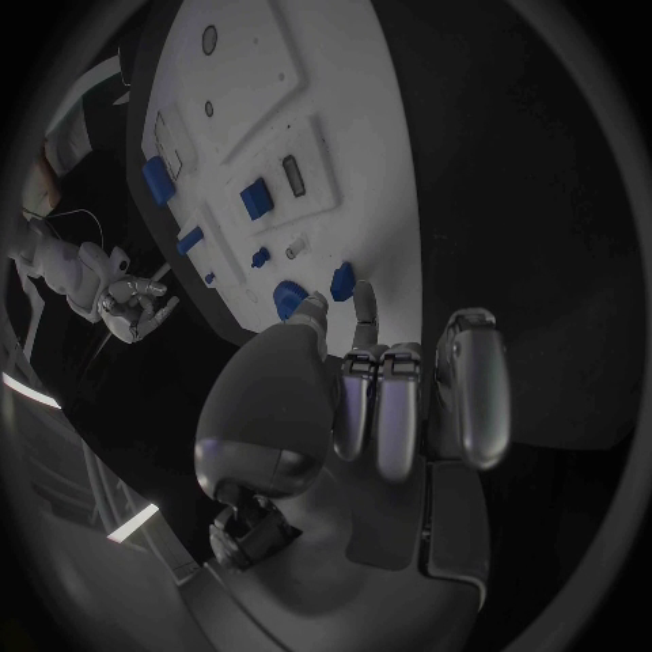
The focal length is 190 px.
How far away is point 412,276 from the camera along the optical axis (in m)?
0.121

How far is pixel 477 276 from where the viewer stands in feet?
0.315

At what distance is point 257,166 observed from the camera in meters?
0.114

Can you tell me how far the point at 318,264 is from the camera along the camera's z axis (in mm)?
164

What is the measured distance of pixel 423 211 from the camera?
0.307 feet

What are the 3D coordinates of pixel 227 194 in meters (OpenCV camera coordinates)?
(-0.101, -0.105, 0.148)

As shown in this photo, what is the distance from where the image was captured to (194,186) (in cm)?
17.6

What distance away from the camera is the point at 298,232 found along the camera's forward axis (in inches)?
5.97

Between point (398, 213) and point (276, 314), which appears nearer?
point (398, 213)

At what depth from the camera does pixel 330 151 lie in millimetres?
93

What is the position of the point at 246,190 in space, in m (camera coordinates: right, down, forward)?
(-0.062, -0.082, 0.115)

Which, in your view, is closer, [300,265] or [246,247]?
[300,265]

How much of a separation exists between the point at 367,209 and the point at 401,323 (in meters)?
0.085

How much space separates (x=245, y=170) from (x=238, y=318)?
333mm

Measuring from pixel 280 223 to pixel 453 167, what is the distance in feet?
0.429

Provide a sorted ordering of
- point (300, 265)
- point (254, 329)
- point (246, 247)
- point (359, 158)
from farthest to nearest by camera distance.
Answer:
point (254, 329) → point (246, 247) → point (300, 265) → point (359, 158)

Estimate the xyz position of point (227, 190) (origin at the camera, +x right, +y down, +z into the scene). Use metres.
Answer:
(-0.100, -0.107, 0.145)

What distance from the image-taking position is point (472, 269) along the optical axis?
0.096 m

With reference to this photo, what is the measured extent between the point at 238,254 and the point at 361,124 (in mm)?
206

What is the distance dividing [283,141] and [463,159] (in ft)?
0.353

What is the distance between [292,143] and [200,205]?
0.167 metres

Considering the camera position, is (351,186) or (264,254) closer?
(351,186)

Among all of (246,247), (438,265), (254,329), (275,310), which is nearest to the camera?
(438,265)
